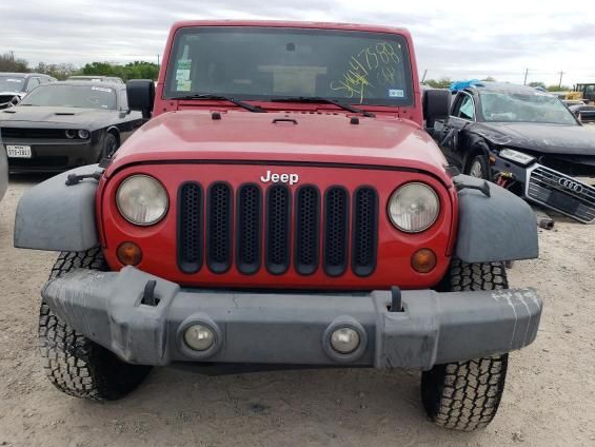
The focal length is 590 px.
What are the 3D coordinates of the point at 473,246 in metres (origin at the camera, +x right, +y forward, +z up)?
(0.67, 2.26, -0.09)

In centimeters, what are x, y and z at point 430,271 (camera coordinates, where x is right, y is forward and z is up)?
(52, 234, -19)

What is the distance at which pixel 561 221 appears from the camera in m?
7.26

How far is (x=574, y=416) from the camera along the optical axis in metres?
2.90

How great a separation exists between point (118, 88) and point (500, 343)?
868cm

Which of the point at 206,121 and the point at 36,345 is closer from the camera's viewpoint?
the point at 206,121

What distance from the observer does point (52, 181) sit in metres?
2.55

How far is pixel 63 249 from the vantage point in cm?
226

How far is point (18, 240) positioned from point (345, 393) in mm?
1742

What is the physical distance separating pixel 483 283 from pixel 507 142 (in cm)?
550

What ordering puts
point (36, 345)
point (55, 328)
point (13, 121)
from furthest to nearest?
1. point (13, 121)
2. point (36, 345)
3. point (55, 328)

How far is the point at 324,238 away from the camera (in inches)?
89.3

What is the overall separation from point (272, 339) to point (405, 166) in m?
0.83

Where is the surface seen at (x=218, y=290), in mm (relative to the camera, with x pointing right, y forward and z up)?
(-310, 2327, -263)

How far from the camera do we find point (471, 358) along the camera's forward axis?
2137mm

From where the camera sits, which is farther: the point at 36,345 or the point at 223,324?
the point at 36,345

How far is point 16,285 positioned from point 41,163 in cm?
384

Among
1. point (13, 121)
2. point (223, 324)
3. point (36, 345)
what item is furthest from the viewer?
point (13, 121)

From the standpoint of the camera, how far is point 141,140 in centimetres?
255

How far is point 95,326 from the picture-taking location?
214 cm

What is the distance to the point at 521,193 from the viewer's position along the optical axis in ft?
23.6

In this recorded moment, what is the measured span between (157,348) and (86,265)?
26.2 inches

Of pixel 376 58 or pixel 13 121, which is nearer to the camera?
pixel 376 58
